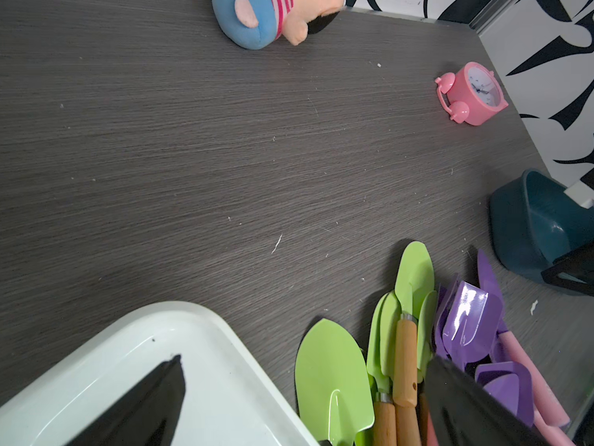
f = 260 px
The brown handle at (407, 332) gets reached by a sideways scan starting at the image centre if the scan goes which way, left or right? Right
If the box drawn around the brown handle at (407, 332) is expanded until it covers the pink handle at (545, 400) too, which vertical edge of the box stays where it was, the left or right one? Left
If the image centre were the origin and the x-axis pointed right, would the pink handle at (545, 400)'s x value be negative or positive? Positive
